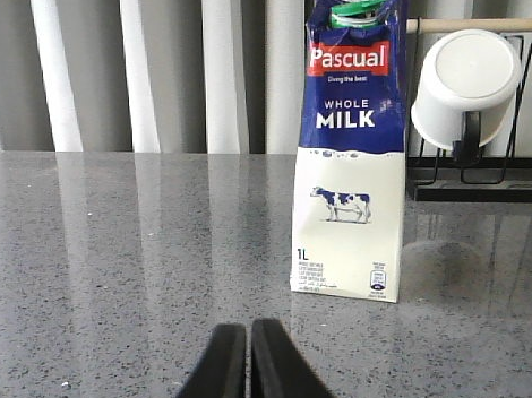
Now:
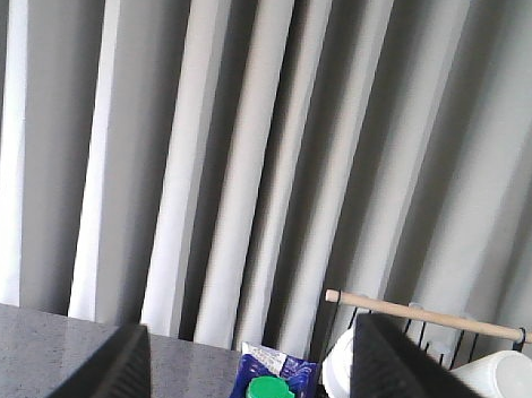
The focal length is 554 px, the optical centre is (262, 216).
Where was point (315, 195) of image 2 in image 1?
out of view
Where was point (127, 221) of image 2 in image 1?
[171, 31]
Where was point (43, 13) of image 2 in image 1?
out of view
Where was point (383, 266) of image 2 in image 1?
[462, 12]
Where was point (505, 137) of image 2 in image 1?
out of view
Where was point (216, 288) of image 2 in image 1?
[279, 87]
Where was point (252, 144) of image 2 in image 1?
out of view
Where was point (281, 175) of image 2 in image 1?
out of view
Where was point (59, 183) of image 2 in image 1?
[93, 7]
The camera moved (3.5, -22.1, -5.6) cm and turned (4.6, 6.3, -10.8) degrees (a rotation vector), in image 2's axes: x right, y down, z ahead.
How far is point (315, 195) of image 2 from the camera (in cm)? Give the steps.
In image 1: out of view, so can't triangulate
Estimated depth ~ 78.7 cm
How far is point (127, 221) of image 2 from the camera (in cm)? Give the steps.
In image 1: (171, 31)
Lens distortion: small
Corrected for the turn = (171, 31) rotated by (-4.6, -6.3, 10.8) degrees = (143, 56)
Shift in y = 56 - 221 = -165 px
Pixels from centre = 56 - 216 = -160 px
Depth = (focal length * move down - pixels from centre * move ahead) / shift = (554 * (-22.1) - (-160) * (-5.6)) / (-165) = (-12243.4 - 896) / (-165) = -13139.4 / (-165) = 79.6 cm
